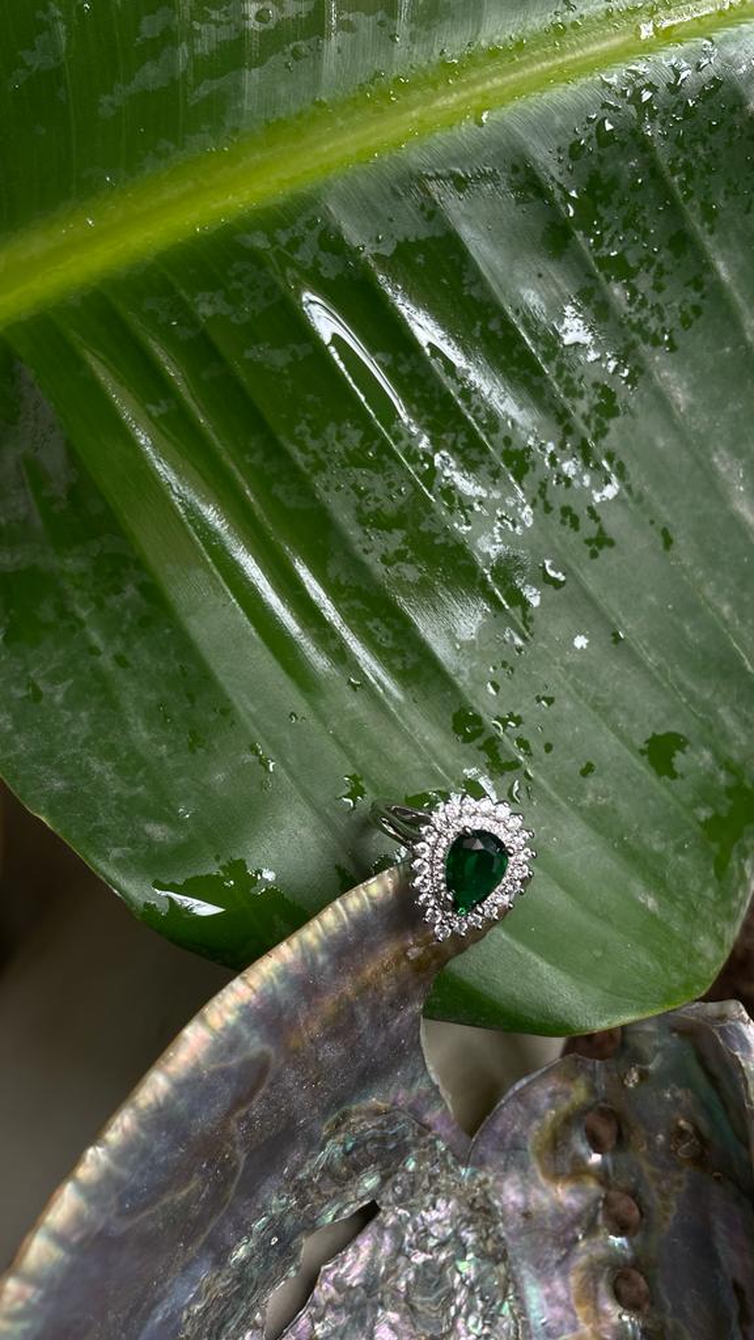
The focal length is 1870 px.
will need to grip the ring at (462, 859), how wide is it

My estimate is 0.8 in.

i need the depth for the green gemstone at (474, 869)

Roughly 8.2 in.

